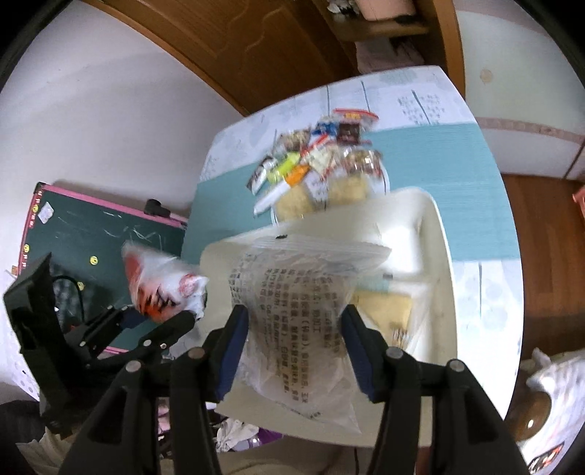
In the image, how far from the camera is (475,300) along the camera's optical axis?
19.4 centimetres

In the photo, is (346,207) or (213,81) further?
(213,81)

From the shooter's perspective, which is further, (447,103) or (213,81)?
(213,81)

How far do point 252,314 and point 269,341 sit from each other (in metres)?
0.018

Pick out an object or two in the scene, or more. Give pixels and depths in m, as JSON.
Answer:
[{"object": "pale packet", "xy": [384, 307], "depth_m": 0.227}, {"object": "red bag", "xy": [157, 281], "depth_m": 0.152}]

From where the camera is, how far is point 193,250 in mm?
492

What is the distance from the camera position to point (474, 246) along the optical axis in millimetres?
209

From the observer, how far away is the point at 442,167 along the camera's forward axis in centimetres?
25.3

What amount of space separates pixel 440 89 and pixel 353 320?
46.2 centimetres

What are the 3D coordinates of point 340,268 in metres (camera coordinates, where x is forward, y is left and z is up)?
(0.121, -0.026, -0.009)

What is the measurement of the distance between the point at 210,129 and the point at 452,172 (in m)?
1.368

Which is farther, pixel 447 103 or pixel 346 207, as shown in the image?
pixel 447 103

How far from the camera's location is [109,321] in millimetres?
154

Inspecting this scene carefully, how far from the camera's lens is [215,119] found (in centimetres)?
121.2

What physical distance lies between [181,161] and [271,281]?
121.1 cm

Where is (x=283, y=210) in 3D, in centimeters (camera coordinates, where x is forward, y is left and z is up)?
(34.0, 1.4, 6.3)

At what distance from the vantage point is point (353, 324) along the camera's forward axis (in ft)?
0.305

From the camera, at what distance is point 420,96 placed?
0.962ft
